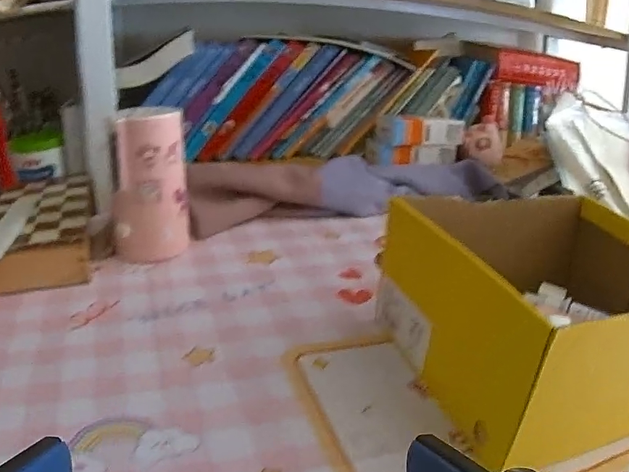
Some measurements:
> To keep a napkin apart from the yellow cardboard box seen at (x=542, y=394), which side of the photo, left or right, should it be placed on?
left
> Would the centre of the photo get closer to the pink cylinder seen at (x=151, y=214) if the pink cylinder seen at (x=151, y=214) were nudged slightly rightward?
yes
